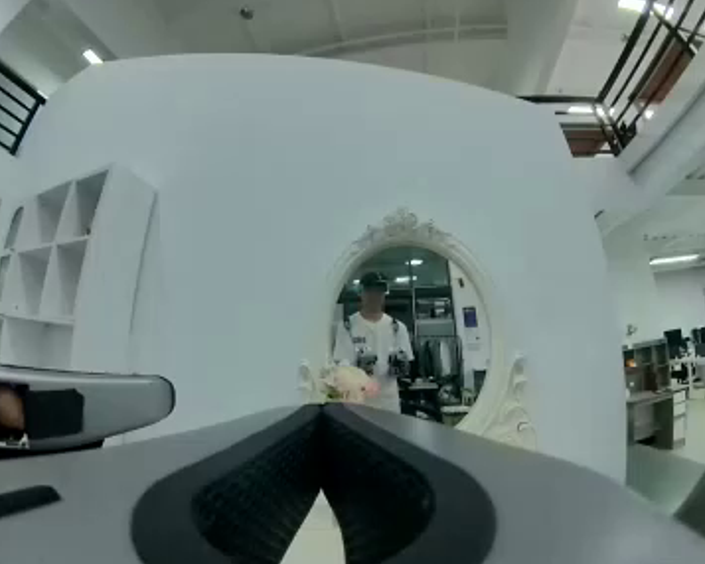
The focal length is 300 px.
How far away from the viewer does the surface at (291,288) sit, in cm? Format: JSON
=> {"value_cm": 87.7}
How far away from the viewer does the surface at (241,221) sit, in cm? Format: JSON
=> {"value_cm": 98.1}
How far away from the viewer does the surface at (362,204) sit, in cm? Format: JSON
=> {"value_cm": 89.5}
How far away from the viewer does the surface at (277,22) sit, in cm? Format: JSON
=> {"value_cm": 357.2}
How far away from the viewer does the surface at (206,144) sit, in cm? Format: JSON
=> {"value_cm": 113.3}
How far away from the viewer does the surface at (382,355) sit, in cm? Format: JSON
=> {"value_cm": 81.5}
